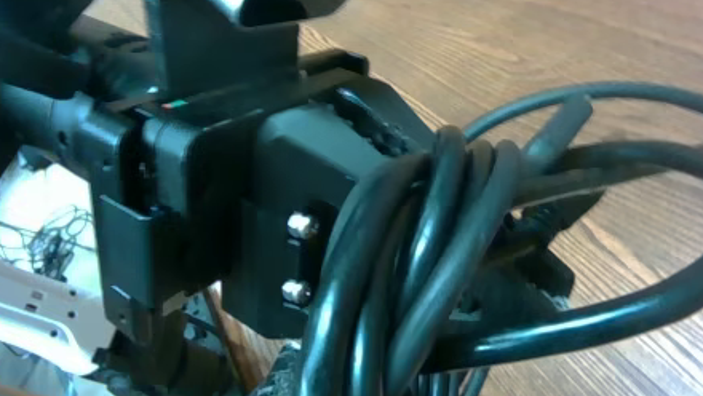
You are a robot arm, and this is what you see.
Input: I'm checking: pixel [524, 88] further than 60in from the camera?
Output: No
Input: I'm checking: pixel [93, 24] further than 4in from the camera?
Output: Yes
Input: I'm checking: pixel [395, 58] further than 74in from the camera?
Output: No
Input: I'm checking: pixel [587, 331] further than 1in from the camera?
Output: Yes
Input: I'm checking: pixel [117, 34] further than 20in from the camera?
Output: No
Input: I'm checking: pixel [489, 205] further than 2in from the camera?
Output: Yes
